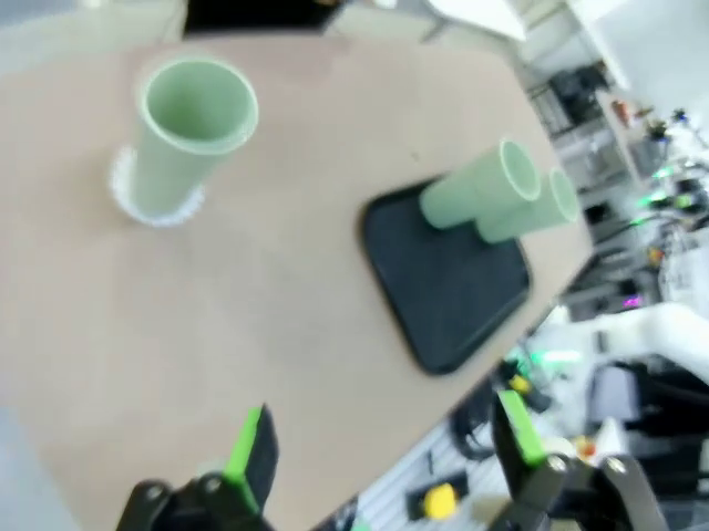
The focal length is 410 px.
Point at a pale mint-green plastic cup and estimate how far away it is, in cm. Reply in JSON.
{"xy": [495, 183], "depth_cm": 47.2}
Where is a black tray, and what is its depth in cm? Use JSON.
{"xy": [451, 284], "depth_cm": 58.8}
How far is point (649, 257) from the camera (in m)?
1.832
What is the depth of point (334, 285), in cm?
47.1
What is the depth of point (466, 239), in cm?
63.6
